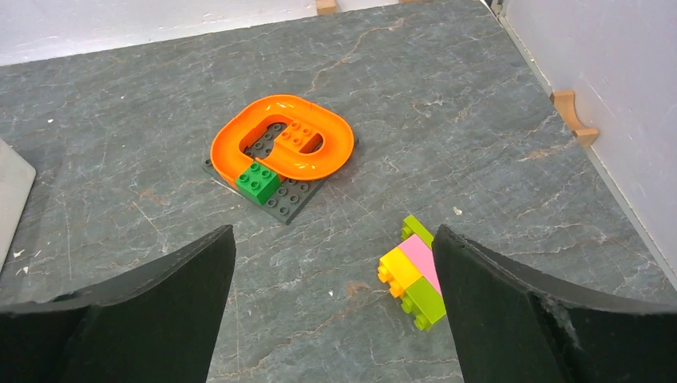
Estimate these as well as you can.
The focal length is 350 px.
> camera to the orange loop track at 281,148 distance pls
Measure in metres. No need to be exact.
0.37 metres
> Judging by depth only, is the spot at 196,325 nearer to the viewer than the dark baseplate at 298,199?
Yes
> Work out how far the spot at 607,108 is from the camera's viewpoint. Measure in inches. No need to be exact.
14 inches
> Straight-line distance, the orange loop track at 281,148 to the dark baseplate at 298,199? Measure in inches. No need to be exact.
2 inches
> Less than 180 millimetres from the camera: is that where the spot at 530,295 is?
Yes
